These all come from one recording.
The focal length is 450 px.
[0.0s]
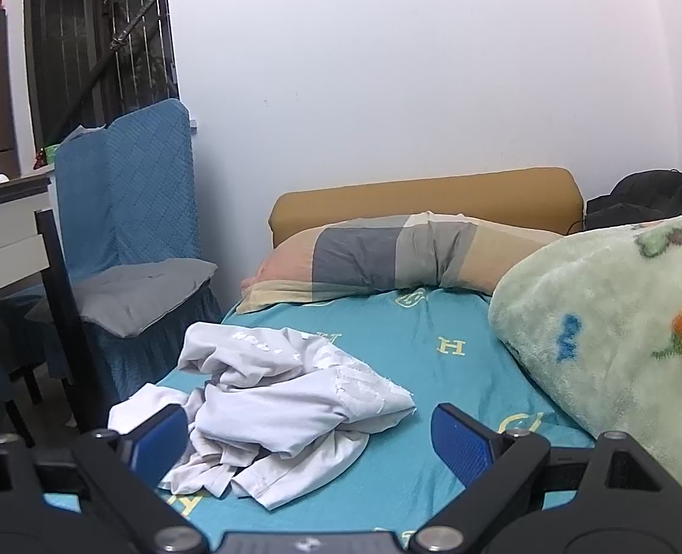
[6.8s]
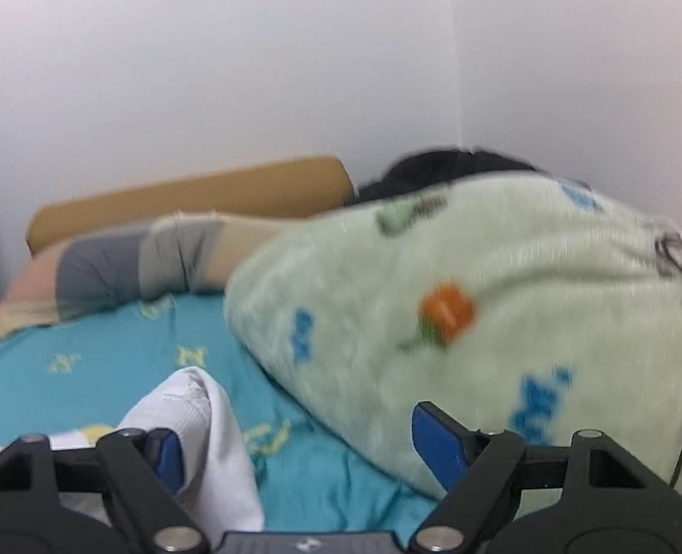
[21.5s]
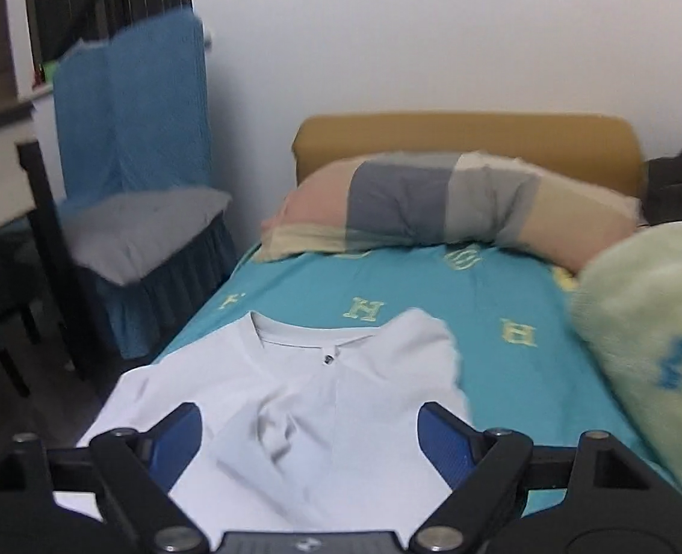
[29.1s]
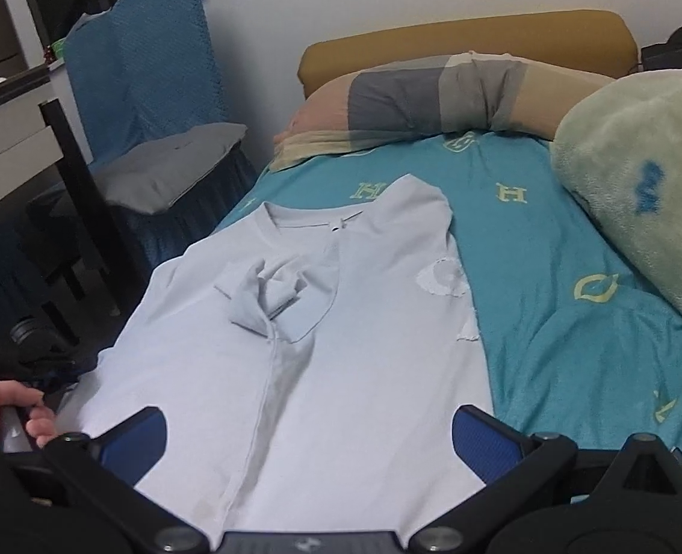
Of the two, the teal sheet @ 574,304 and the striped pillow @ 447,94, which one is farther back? The striped pillow.
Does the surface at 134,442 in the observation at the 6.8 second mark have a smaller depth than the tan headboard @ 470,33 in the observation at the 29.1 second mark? Yes.
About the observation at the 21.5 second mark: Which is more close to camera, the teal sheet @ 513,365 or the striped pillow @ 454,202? The teal sheet.
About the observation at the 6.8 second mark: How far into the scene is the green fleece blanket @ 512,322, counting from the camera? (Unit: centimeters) 28.0 cm.
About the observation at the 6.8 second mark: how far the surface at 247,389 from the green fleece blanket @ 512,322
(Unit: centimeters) 31.2 cm.
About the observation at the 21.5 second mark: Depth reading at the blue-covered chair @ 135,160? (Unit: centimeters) 112.1 cm.
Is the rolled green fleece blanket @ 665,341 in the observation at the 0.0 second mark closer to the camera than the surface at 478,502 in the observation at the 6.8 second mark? No.
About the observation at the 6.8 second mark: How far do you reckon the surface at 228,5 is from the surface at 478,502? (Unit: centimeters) 125.1 cm.
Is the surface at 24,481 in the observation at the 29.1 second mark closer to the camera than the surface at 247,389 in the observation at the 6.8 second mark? Yes.
